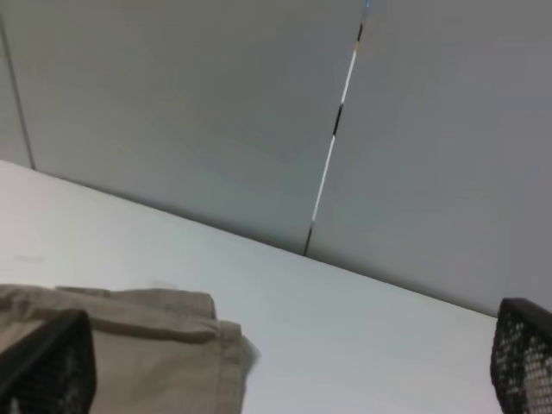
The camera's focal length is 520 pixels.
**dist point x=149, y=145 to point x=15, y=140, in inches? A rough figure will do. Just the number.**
8

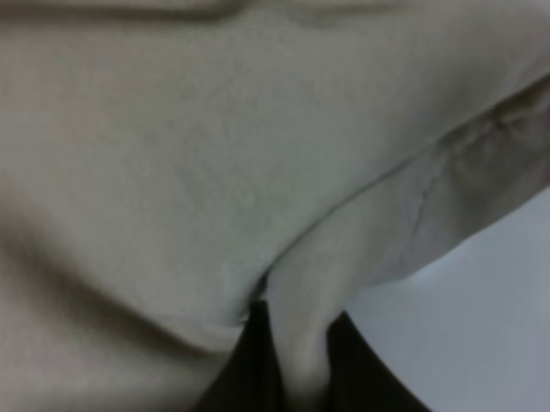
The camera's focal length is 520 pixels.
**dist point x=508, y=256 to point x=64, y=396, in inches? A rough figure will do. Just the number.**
5

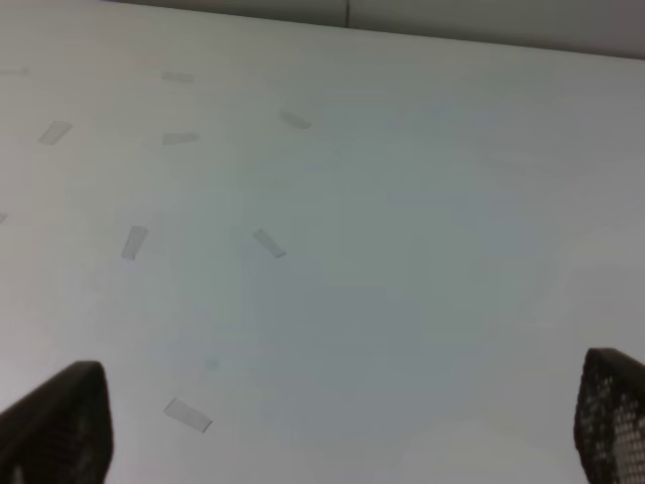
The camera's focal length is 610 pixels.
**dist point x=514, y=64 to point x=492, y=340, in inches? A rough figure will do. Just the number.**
13

